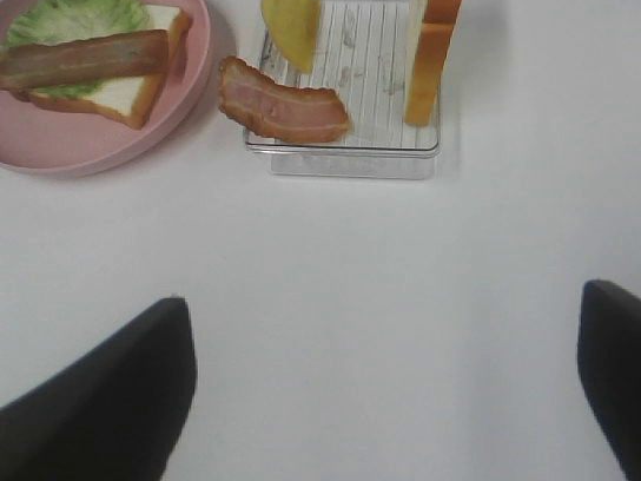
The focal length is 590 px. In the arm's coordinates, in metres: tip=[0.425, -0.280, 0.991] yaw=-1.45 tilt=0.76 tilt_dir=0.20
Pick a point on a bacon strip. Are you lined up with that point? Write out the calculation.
Bacon strip: at (289, 114)
Spot straight below the gripper: (399, 389)
Offset right in the image ~ -0.075 m
Offset up in the image ~ 0.185 m
Image right, in the arm's axes = (cos(yaw), sin(yaw)) = (cos(-1.45), sin(-1.45)) = (0.121, -0.993)
Image up, in the arm's axes = (-sin(yaw), cos(yaw)) = (0.993, 0.121)
Move = offset right * image right + offset up * image up = -0.075 * (0.121, -0.993) + 0.185 * (0.993, 0.121) = (0.175, 0.097) m
Goal = tip + move = (0.425, -0.280) + (0.175, 0.097) = (0.600, -0.183) m
Length of the move = sqrt(0.175**2 + 0.097**2) = 0.200 m
Lined up (within 0.02 m)? 0.200 >= 0.02, so no
